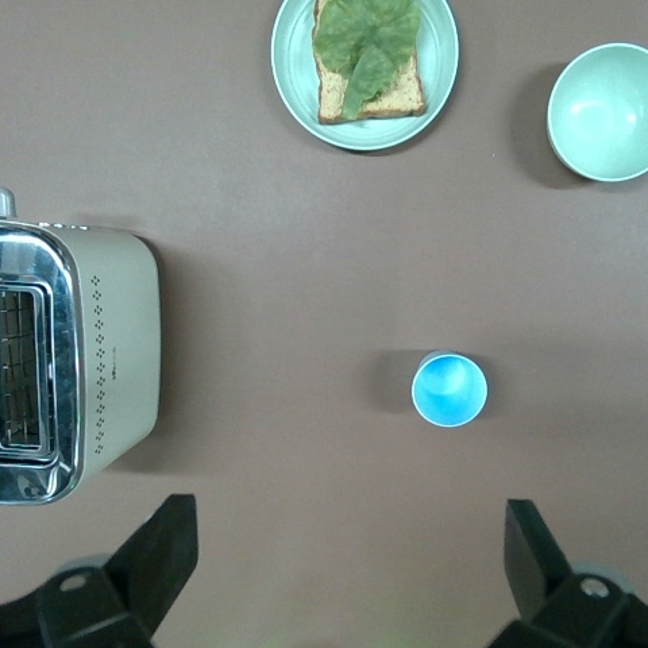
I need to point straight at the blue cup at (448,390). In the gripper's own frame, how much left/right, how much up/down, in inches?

Right 3.3 in / down 1.8 in.

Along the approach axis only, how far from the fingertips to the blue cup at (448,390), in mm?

439 mm.

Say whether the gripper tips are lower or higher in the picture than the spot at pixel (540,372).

Lower.

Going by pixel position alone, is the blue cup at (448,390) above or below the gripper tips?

Above.

